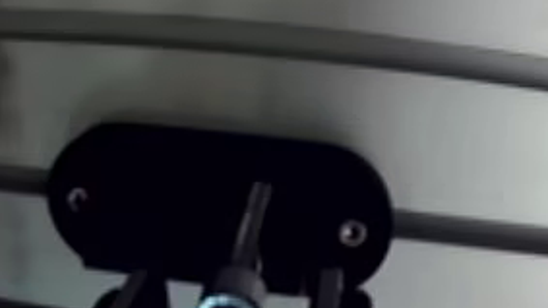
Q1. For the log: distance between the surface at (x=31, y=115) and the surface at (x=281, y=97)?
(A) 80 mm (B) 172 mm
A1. (A) 80 mm

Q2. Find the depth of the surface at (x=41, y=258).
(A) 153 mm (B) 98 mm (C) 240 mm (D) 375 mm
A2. (C) 240 mm

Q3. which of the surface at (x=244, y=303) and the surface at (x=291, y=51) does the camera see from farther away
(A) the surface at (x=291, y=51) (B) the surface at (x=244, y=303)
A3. (A) the surface at (x=291, y=51)

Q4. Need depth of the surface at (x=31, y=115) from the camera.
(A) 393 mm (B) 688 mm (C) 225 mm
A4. (C) 225 mm

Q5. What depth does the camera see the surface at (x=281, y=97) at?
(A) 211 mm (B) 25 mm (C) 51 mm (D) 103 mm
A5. (A) 211 mm

